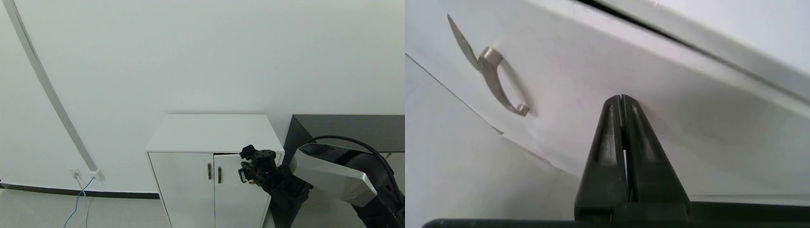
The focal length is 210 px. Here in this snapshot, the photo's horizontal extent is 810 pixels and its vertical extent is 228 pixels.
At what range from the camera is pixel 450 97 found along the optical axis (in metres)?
0.810

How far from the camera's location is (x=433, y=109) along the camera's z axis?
0.791m

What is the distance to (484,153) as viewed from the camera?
2.609 ft

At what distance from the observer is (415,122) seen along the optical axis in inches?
30.25
